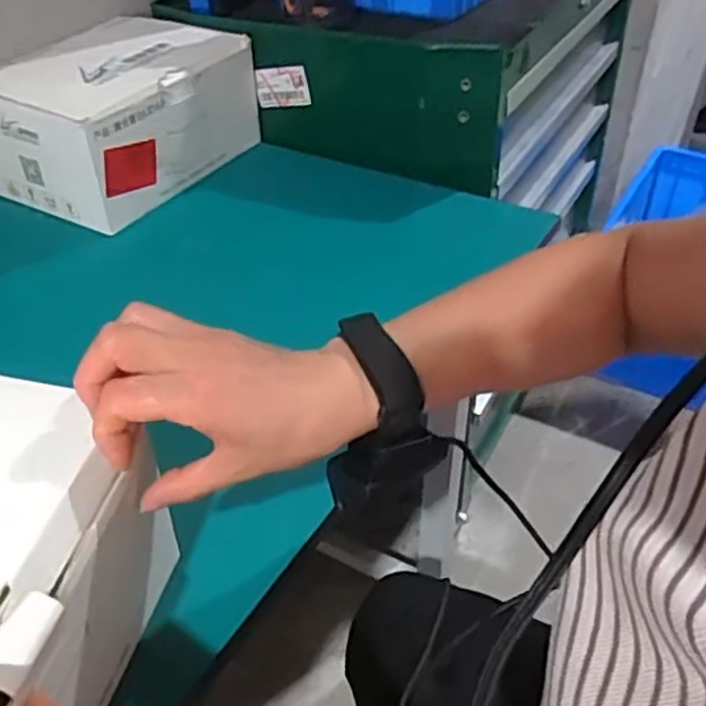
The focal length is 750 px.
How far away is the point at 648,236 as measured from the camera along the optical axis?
43.6 cm

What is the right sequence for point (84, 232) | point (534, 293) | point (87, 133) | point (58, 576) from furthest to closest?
1. point (84, 232)
2. point (87, 133)
3. point (534, 293)
4. point (58, 576)

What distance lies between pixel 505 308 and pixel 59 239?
55.1cm

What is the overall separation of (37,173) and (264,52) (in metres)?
0.30

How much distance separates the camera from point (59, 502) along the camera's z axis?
1.133 feet

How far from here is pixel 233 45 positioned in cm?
87.2

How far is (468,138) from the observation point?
832 mm

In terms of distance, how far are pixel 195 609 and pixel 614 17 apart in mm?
1178

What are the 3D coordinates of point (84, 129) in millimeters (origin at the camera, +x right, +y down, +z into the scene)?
(-259, -216, 723)

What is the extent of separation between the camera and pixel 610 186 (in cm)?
173.9

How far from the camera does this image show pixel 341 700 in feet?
3.82

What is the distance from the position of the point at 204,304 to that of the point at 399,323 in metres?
0.44

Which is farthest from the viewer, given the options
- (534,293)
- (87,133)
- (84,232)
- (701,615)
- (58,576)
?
(84,232)

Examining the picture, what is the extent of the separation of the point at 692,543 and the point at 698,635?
5.1cm

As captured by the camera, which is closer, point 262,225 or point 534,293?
point 534,293

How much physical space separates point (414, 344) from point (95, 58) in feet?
2.06

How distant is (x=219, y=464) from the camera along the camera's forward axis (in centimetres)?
37.5

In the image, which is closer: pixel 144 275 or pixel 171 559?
pixel 171 559

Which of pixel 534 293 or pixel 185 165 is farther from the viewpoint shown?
pixel 185 165

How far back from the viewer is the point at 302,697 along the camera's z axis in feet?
3.82

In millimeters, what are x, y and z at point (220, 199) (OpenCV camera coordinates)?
(-151, -174, 851)

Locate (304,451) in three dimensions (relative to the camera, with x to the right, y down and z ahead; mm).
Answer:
(-24, 49, 373)

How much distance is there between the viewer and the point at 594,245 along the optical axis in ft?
1.48
